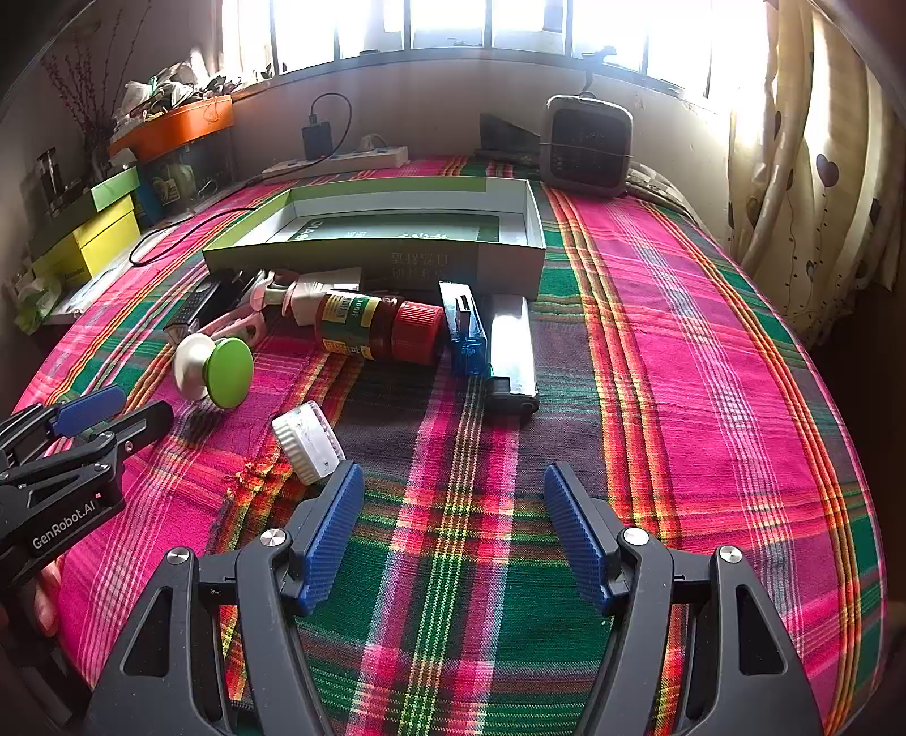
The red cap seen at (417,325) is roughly 0.020 m across.
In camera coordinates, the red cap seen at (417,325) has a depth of 0.147 m.
